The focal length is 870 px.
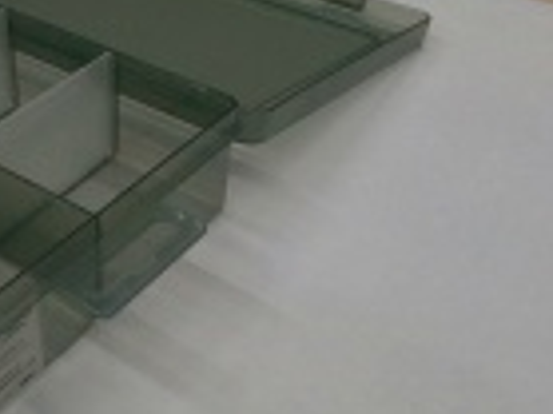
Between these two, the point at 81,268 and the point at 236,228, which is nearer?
the point at 81,268

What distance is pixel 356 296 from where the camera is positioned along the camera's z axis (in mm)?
261

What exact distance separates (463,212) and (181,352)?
0.11m

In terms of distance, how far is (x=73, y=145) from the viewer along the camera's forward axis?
0.905 ft

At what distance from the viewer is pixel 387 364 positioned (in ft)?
0.79

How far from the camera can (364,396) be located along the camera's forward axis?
23.3cm

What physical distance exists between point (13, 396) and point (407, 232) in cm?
13.3

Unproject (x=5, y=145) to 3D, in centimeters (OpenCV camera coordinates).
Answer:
(-7.9, -1.9, 24.6)

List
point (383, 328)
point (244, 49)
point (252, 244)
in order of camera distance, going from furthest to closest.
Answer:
1. point (244, 49)
2. point (252, 244)
3. point (383, 328)

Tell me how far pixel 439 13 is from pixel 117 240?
0.22 m

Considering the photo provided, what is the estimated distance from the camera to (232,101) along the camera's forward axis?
10.27 inches

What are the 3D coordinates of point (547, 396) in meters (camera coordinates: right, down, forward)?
(0.066, 0.048, 0.238)

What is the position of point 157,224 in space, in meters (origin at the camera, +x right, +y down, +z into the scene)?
(-0.031, 0.005, 0.226)

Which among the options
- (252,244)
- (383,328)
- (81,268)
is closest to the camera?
(81,268)

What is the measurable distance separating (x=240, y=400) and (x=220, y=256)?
5.5 centimetres

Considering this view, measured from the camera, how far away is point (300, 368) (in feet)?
0.78

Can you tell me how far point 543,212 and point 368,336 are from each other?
80mm

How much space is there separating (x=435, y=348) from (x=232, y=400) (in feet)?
0.19

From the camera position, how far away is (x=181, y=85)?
268 mm

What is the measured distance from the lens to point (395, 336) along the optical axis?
25.0 cm

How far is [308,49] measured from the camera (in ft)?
1.18

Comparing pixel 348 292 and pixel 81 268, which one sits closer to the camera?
pixel 81 268
